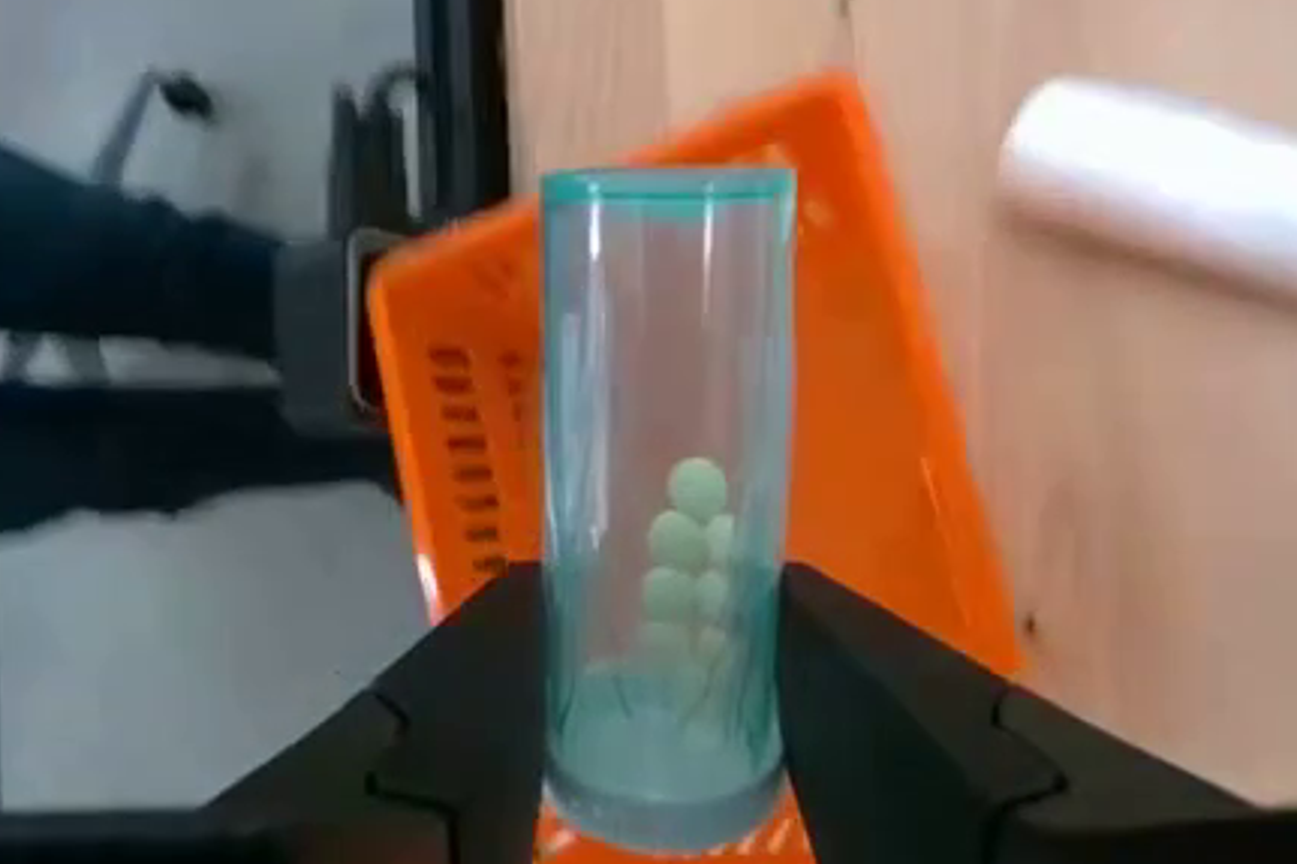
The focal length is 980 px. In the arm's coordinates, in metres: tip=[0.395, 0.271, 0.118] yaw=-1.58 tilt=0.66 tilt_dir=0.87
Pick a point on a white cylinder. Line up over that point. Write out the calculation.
White cylinder: at (1262, 197)
Spot straight below the gripper: (672, 612)
Offset right in the picture ≈ 0.063 m
Offset up in the picture ≈ 0.065 m
Picture right, in the arm's axes = (cos(yaw), sin(yaw)) = (cos(-1.58), sin(-1.58)) = (-0.009, -1.000)
Picture up, in the arm's axes = (-sin(yaw), cos(yaw)) = (1.000, -0.009)
Move = offset right · picture right + offset up · picture up = 0.063 · (-0.009, -1.000) + 0.065 · (1.000, -0.009) = (0.064, -0.064) m
Goal = tip + move = (0.395, 0.271) + (0.064, -0.064) = (0.459, 0.207) m
Length of the move = √(0.064² + (-0.064)²) = 0.091 m
Lined up before the move (within 0.02 m)? 0.091 ≥ 0.02, so no
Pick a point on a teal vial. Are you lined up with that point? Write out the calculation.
Teal vial: at (666, 477)
Spot straight below the gripper: (672, 612)
Offset right in the picture ≈ 0.007 m
Offset up in the picture ≈ 0.015 m
Picture right, in the arm's axes = (cos(yaw), sin(yaw)) = (cos(-1.58), sin(-1.58)) = (-0.009, -1.000)
Picture up, in the arm's axes = (-sin(yaw), cos(yaw)) = (1.000, -0.009)
Move = offset right · picture right + offset up · picture up = 0.007 · (-0.009, -1.000) + 0.015 · (1.000, -0.009) = (0.015, -0.007) m
Goal = tip + move = (0.395, 0.271) + (0.015, -0.007) = (0.410, 0.264) m
Length of the move = √(0.015² + (-0.007)²) = 0.017 m
Lined up (within 0.02 m)? 0.017 < 0.02, so yes
